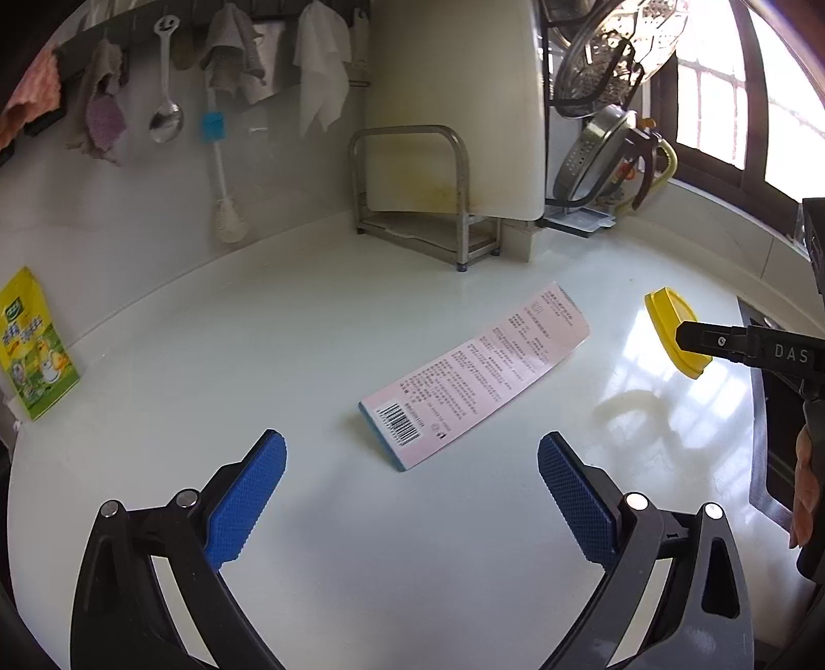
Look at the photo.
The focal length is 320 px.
Question: Taking depth into account, what's the distance between the white cutting board at [481, 103] and the brush at [219, 169]? Measure in centimetres.
Answer: About 32 cm, straight-line.

Question: 2 cm of clearance, enough for the flat pink carton? Reply YES or NO.
Answer: NO

Question: Give the depth of the flat pink carton relative to the camera. Measure in centimetres.
Answer: Around 21 cm.

